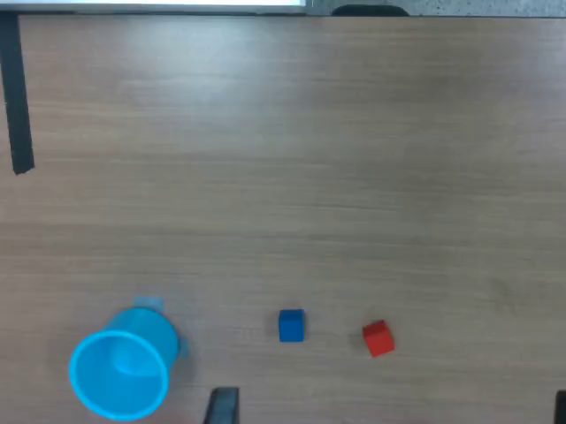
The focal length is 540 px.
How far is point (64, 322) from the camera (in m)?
0.61
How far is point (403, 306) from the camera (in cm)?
57.8
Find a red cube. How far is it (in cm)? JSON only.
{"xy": [378, 337], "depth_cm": 56.2}
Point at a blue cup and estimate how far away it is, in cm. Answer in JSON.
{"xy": [122, 366], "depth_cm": 61.1}
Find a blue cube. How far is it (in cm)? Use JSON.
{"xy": [291, 326], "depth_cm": 56.3}
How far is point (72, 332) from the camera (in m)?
0.61
